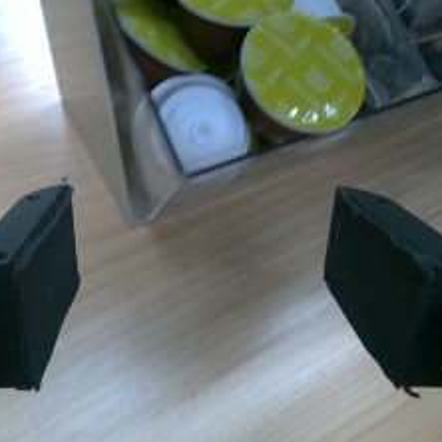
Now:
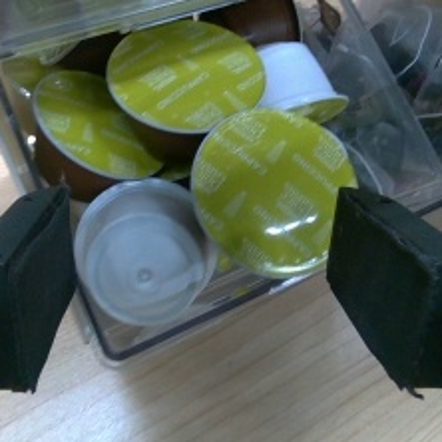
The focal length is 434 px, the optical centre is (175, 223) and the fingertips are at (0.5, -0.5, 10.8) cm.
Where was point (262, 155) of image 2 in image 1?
[294, 43]
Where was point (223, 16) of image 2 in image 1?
out of view
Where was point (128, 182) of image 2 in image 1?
[183, 75]
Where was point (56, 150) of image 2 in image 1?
[130, 40]
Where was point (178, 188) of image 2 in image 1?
[222, 82]
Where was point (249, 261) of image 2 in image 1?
[285, 117]
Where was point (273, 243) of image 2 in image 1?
[303, 106]
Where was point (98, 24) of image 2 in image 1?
out of view
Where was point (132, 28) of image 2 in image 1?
out of view
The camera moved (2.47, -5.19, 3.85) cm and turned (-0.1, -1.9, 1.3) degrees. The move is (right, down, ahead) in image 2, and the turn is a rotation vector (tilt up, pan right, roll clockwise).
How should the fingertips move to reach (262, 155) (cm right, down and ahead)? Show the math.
Match in image 1: (294, 43)
Lens distortion: small
Corrected for the turn = (294, 43) rotated by (0.1, 1.9, -1.3) degrees = (306, 38)
Shift in y = 38 − 155 = -117 px
Pixels from centre = 38 − 223 = -185 px
Depth = (focal length × move down − pixels from centre × move ahead) / shift = (434 × (-5.19) − (-185) × 3.85) / (-117) = (-2252.46 − (-712.25)) / (-117) = -1540.21 / (-117) = 13.2 cm
Right of the camera = (x − centre x) × depth / focal length = (262 − 175) × 13.2 / 434 = 2.6 cm
Down from the camera = (y − centre y) × depth / focal length = (155 − 223) × 13.2 / 434 = -2.1 cm
Offset = (right, down, depth) − fingertips = (2.6, -2.1, 13.2) − (0.5, -0.5, 10.8) = (2.1, -1.6, 2.4) cm
Is that point where the fingertips would close? no
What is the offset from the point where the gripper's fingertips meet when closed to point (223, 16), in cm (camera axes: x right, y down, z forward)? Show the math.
Match in image 1: out of view, so can't triangulate
Estimated depth ≈ 17.4 cm
Right of the camera = (x − centre x) × depth / focal length = (223 − 175) × 17.4 / 434 = 1.9 cm
Down from the camera = (y − centre y) × depth / focal length = (16 − 223) × 17.4 / 434 = -8.3 cm
Offset = (right, down, depth) − fingertips = (1.9, -8.3, 17.4) − (0.5, -0.5, 10.8) = (1.4, -7.8, 6.6) cm
Is that point where the fingertips would close? no
